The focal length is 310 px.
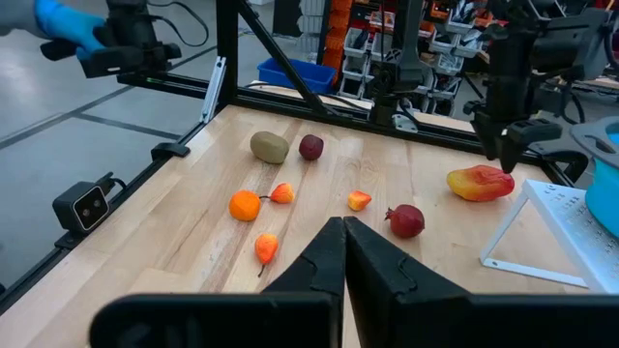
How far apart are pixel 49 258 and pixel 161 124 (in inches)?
83.94

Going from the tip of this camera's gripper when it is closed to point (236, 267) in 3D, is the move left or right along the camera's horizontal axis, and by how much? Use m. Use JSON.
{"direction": "left", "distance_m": 0.101}

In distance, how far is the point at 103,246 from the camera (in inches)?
14.62

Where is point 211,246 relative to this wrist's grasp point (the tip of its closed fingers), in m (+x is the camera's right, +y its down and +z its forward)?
(-0.137, 0.070, 0.284)

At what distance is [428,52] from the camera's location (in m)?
2.140

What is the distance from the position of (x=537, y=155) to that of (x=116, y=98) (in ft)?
9.271

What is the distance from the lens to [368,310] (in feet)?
0.236

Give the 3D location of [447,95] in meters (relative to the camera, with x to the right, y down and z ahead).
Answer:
(0.928, -0.555, 2.137)

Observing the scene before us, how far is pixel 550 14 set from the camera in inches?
16.44

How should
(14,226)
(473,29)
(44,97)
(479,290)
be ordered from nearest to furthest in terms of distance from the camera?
(479,290) < (14,226) < (473,29) < (44,97)

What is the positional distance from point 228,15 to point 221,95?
16.6 centimetres

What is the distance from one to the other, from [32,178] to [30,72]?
1683 mm

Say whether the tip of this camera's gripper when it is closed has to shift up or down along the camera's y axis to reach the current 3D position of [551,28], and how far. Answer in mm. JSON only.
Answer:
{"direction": "up", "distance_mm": 207}

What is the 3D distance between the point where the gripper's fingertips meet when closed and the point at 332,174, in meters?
0.452

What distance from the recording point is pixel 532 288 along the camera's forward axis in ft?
1.334

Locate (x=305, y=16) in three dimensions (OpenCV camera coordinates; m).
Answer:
(-0.054, -1.289, 2.524)

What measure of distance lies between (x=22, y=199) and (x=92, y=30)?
1560 mm

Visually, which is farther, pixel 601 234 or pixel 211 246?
pixel 211 246

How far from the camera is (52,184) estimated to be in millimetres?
1627

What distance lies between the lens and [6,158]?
1751 mm

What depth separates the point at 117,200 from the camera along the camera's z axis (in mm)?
433

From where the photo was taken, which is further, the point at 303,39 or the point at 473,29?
the point at 303,39

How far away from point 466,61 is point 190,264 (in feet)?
7.242

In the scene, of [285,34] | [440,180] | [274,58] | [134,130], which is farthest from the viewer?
[285,34]

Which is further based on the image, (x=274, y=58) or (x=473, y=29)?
(x=473, y=29)

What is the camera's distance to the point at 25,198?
4.997ft

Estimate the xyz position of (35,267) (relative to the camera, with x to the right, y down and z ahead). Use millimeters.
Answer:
(-299, 98, 336)
